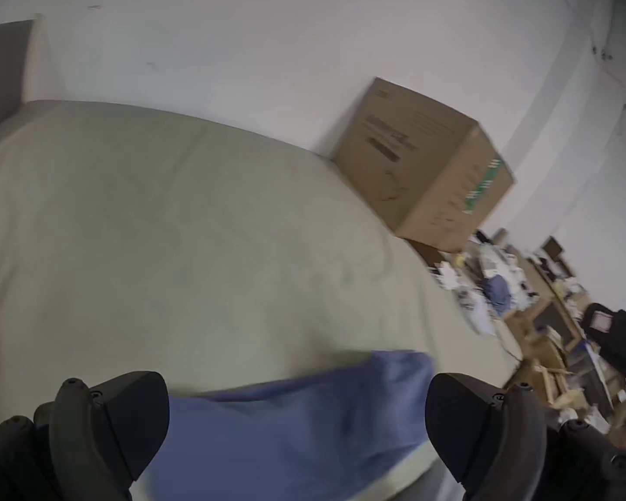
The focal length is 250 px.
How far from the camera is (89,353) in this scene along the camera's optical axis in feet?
0.585

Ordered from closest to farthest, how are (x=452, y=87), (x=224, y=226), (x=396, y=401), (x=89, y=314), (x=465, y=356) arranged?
(x=89, y=314), (x=396, y=401), (x=224, y=226), (x=465, y=356), (x=452, y=87)

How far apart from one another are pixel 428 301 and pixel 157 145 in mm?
856

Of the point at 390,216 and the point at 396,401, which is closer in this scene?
the point at 396,401

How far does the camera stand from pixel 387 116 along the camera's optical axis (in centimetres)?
92.8

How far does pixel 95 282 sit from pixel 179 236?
16.1 centimetres

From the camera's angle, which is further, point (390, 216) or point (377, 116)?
point (377, 116)

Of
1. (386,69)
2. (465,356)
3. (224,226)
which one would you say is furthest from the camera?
(386,69)

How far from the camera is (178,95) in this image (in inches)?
29.90

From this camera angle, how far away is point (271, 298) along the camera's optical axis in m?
0.372

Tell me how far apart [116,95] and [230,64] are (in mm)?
475

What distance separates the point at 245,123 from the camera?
3.155ft

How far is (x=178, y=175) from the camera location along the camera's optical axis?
50.2 cm

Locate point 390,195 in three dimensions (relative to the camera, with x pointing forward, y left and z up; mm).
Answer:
(893, -292, 207)

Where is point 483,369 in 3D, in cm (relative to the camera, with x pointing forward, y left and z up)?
(51.7, -46.7, -31.4)

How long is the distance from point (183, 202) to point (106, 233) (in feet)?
0.567

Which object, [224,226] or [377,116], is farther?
[377,116]

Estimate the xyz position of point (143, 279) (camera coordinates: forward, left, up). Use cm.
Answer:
(28.2, 23.0, -3.8)

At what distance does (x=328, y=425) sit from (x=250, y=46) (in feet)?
3.755

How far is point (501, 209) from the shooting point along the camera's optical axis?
7.072ft

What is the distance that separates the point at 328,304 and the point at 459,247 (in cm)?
96.6

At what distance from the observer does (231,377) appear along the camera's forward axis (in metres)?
0.253

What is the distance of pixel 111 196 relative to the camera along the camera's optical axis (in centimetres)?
35.3
